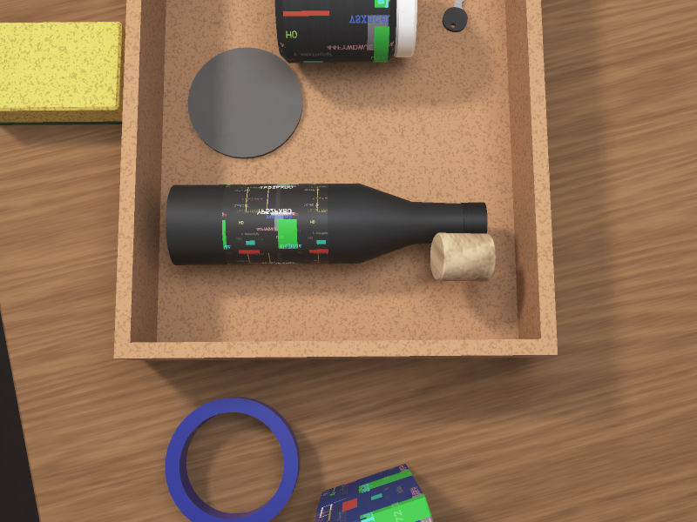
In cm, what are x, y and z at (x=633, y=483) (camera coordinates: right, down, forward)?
(21.5, 16.7, 58.5)

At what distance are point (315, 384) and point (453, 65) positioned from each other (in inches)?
10.96

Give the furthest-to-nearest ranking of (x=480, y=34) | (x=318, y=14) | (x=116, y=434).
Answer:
(x=480, y=34) → (x=116, y=434) → (x=318, y=14)

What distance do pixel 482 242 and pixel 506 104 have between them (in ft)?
0.462

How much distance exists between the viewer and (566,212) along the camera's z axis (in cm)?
61.6

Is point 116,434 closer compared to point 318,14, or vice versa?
point 318,14

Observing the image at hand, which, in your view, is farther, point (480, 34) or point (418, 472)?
point (480, 34)

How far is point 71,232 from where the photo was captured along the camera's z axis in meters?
0.616

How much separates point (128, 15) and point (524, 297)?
0.355 meters

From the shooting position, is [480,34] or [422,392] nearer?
[422,392]

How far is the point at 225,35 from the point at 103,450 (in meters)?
0.343

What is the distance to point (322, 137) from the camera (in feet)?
2.044

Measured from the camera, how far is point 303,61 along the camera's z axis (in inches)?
23.41

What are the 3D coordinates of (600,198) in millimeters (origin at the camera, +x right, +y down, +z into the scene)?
(200, -49, 617)

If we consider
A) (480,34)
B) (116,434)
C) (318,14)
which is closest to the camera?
(318,14)

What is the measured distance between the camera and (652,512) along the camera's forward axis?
1.909 ft

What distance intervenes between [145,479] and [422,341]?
24.0 cm

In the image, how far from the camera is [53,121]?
2.033ft

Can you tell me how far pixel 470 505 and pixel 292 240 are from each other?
24.0 centimetres

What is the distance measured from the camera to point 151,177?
23.13 inches

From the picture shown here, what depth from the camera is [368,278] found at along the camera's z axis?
1.988 ft

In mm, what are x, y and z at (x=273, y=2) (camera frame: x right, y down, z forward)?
(-62, -213, 640)

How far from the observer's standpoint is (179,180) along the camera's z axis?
0.618m
